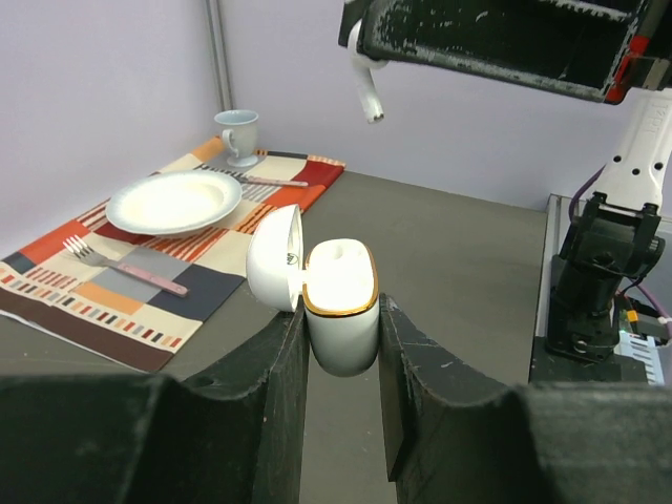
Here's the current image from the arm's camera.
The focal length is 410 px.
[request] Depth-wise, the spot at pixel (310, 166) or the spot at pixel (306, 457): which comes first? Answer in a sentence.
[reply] I'd say the spot at pixel (306, 457).
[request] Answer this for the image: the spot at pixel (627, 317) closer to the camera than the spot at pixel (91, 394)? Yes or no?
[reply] No
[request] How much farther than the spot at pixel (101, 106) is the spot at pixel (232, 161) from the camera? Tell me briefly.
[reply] Roughly 16.1 centimetres.
